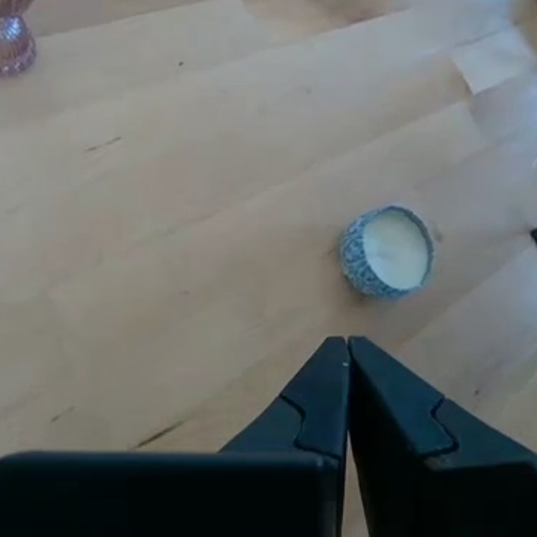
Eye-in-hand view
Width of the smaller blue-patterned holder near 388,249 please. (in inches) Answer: Roughly 2.7in.
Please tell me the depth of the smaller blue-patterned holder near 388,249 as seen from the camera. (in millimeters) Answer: Roughly 322mm from the viewpoint.
